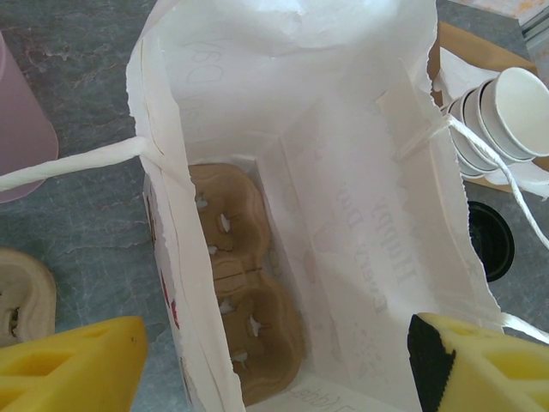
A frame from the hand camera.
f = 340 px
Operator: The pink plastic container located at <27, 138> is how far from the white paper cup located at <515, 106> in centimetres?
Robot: 40.7 centimeters
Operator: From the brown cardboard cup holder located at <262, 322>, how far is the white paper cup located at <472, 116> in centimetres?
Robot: 27.7 centimeters
